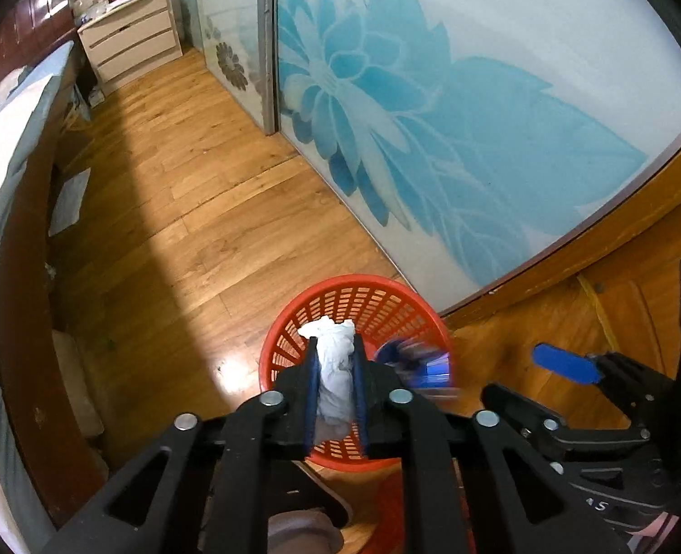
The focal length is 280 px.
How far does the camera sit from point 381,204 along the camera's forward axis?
1.926ft

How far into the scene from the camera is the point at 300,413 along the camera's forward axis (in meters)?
0.074

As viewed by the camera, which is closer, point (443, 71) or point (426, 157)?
point (443, 71)

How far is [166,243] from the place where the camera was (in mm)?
632

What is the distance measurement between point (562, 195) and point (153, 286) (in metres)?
0.822

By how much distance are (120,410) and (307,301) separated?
0.588 metres

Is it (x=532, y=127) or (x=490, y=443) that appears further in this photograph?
(x=532, y=127)

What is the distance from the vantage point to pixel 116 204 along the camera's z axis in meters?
0.651

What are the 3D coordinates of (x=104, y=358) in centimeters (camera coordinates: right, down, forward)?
(-60.8, 21.0, 50.3)

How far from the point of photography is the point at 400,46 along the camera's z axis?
28.9 centimetres

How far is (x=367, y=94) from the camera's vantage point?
411 millimetres

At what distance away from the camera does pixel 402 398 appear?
0.252 feet

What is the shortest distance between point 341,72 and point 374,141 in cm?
15.3

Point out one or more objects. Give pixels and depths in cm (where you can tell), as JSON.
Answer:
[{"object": "red plastic mesh basket", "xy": [357, 301]}, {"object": "crumpled white tissue", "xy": [332, 351], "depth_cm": 10.7}]

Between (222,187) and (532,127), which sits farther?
(222,187)

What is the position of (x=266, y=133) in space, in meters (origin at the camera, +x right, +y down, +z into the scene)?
(-0.237, -0.465, 0.794)

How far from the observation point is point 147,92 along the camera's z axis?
87.3 cm

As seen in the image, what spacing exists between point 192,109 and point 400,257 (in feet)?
3.163
